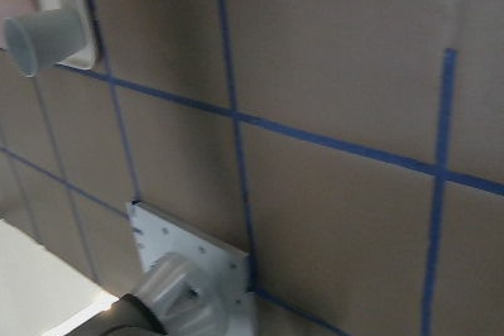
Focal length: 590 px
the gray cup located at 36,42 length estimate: 9.8 centimetres
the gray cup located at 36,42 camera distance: 71.4 centimetres
